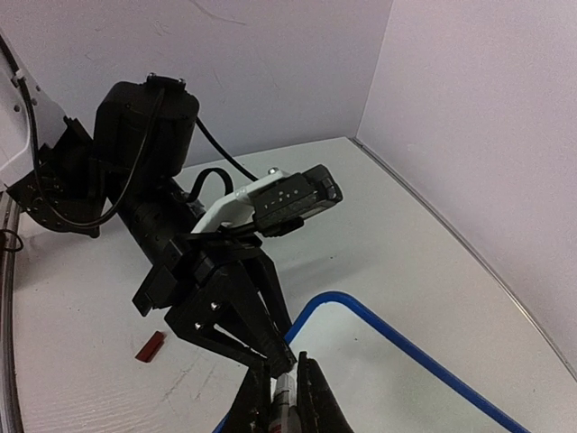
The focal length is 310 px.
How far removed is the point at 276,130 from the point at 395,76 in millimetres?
283

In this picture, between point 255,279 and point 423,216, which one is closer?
point 255,279

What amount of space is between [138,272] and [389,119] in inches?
22.77

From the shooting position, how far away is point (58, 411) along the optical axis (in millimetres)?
230

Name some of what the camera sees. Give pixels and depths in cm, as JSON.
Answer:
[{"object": "marker", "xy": [282, 396], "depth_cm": 8.0}]

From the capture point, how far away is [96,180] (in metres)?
0.20

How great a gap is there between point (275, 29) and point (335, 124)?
0.28 metres

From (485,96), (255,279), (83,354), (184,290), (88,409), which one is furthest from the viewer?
(485,96)

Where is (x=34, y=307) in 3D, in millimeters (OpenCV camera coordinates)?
(-329, 119, 311)

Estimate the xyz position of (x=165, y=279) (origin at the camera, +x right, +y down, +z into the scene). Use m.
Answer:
(-0.069, 0.037, 0.174)

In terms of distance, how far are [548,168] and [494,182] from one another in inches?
4.27

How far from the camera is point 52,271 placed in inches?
13.98

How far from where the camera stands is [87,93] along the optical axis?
397 mm

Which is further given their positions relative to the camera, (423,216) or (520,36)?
(423,216)

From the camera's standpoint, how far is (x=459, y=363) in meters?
0.33

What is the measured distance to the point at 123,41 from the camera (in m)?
0.38

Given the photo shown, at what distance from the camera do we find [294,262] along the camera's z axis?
16.87 inches

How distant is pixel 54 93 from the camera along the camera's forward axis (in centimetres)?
36.6
